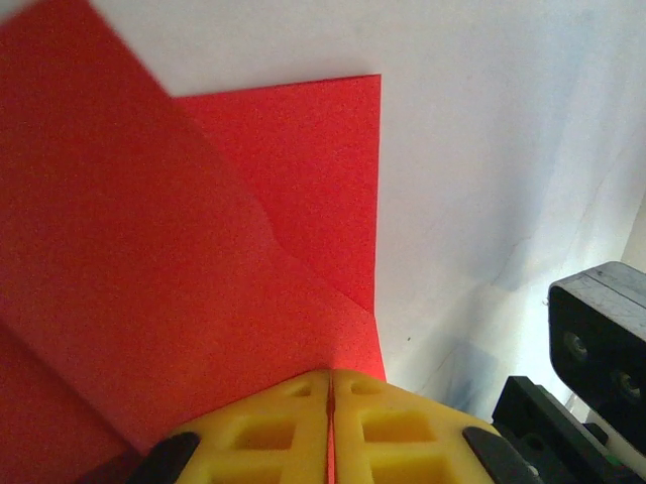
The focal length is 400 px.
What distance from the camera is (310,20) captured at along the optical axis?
2.42 inches

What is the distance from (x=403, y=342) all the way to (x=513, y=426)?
0.085 metres

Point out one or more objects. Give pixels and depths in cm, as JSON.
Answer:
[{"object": "folded red sheet", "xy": [151, 252], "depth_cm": 5.3}]

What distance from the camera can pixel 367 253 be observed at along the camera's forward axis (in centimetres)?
8.9

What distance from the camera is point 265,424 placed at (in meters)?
0.071

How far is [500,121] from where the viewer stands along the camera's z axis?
12.1cm

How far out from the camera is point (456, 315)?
142 mm

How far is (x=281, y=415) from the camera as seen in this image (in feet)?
0.231

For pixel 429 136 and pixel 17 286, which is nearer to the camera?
pixel 17 286

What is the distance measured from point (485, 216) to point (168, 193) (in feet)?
0.365

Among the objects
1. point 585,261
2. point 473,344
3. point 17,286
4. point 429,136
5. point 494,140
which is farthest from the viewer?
point 585,261

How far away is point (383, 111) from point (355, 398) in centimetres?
5.7

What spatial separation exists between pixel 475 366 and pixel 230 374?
142mm

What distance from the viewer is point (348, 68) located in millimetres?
70

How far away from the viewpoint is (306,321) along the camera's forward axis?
8.0cm

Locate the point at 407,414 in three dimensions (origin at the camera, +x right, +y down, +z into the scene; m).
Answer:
(0.015, 0.031, 0.070)

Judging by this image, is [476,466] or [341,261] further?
[341,261]

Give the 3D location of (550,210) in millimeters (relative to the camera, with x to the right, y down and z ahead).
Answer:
(111, -15, 192)
